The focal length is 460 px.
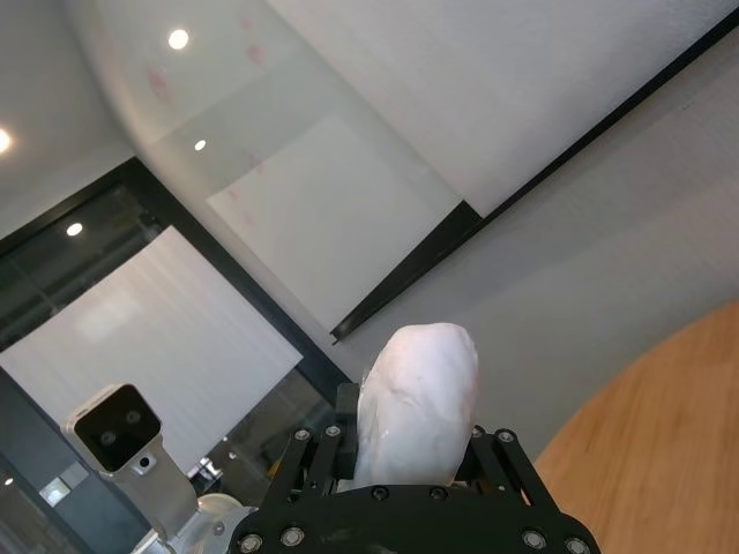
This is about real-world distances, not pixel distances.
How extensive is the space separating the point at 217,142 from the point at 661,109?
1239mm

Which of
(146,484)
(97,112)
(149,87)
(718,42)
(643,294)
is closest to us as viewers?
(146,484)

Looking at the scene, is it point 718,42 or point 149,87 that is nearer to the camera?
point 718,42

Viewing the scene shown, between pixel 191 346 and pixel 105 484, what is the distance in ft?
2.307

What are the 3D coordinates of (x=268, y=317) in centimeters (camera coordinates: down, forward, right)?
(20.0, 238.4, -52.8)

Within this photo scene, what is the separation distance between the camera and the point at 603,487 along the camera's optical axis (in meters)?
0.437

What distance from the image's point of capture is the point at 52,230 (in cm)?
229.4

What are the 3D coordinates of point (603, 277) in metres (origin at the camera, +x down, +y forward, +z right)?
(-0.003, 0.667, 0.344)

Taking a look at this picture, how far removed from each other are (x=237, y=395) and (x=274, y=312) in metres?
0.455

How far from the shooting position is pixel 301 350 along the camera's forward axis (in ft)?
7.829

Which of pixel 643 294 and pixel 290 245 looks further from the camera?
pixel 290 245

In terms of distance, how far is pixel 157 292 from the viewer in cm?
230.9

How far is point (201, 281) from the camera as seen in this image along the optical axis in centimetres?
236.3

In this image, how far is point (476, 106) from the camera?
23.33 inches

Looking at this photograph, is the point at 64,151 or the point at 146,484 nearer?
the point at 146,484

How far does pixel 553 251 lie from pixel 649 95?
301 mm

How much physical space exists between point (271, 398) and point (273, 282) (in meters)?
0.644

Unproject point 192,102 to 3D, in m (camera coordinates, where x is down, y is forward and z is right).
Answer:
(-0.518, 1.320, -0.517)

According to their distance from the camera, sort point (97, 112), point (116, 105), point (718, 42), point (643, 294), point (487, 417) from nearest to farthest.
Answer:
point (718, 42), point (643, 294), point (487, 417), point (116, 105), point (97, 112)

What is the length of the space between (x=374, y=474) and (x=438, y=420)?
0.024 metres

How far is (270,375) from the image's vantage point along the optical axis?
233.0cm

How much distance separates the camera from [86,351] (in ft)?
7.107

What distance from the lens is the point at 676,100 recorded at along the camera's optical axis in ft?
1.451
